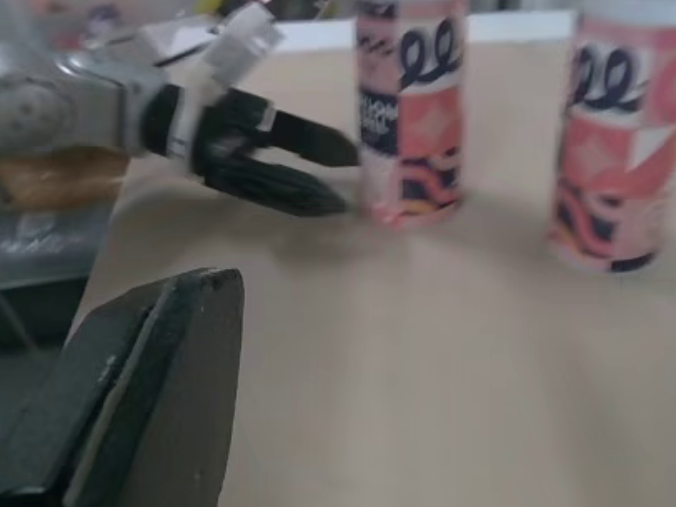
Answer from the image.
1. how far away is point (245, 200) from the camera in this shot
42.0 centimetres.
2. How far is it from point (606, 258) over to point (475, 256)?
7.7 centimetres.
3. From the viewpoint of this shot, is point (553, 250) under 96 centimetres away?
Yes.
